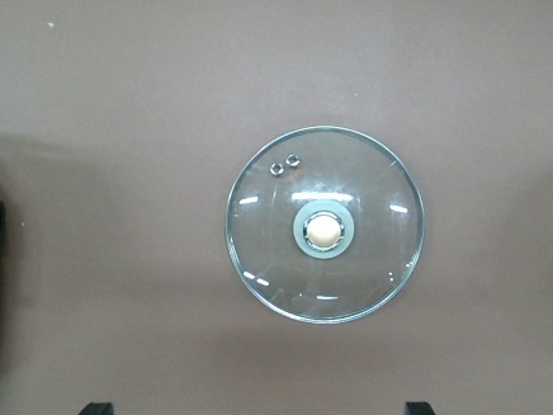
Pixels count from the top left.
Point [258, 133] is how far from the camera? Report lengths in cm.
Roughly 59.6 cm from the viewpoint.
Need depth of the lid at [322, 226] from the camera. Report lengths in cm.
It's about 56.5 cm away.
If I drew a straight line from point [440, 126] to the lid at [322, 226], how long would it be? Report lengths in cm.
They're about 18.5 cm apart.
what is distance between point [261, 185] and point [419, 100]
Report lengths in cm.
I get 21.2 cm.
Depth to point [471, 180], please. Report lengths in cm.
The depth is 58.2 cm.
Quick one: depth of point [108, 141]? Report lengths in cm.
About 61.0 cm.
